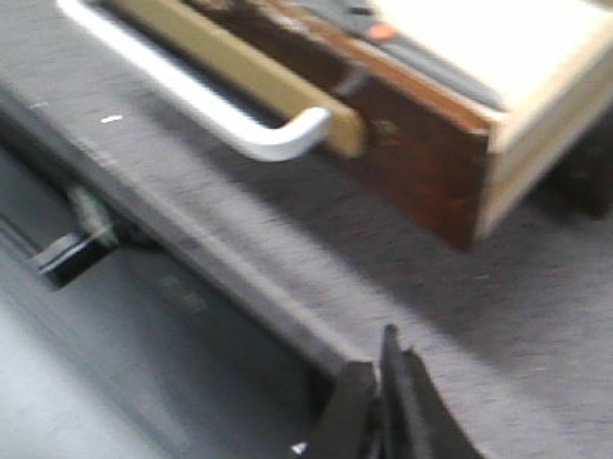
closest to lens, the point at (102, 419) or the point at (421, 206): the point at (421, 206)
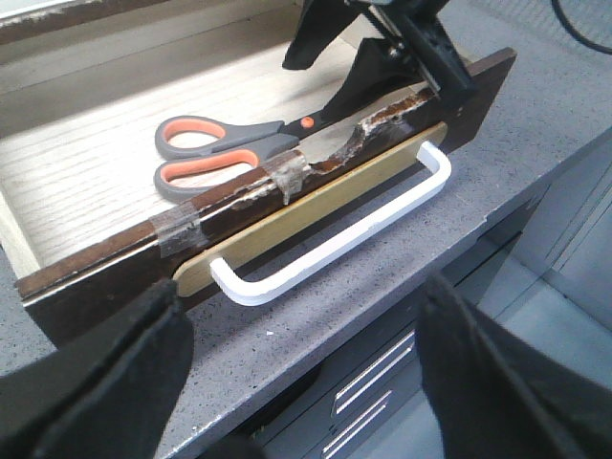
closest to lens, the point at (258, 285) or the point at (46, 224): the point at (258, 285)
